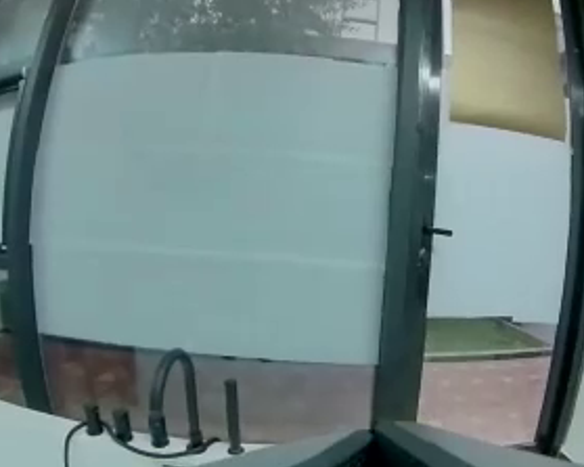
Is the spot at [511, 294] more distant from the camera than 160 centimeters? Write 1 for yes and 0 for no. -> 0
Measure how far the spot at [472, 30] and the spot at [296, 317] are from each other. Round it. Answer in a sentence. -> The straight-line distance between the spot at [472, 30] and the spot at [296, 317] is 140 centimeters.
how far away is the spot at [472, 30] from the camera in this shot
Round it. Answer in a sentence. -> The image puts the spot at [472, 30] at a depth of 112 centimeters.
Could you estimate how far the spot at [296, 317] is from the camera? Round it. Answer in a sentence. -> Judging by eye, the spot at [296, 317] is 115 centimeters from the camera.
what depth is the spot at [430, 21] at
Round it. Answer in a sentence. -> From the viewpoint of this photo, the spot at [430, 21] is 111 centimeters away.
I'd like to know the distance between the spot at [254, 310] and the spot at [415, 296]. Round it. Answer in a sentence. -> The actual distance between the spot at [254, 310] and the spot at [415, 296] is close to 61 centimeters.
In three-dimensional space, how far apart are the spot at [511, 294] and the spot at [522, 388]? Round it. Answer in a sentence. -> Measured in 3D, the distance from the spot at [511, 294] to the spot at [522, 388] is 52 centimeters.
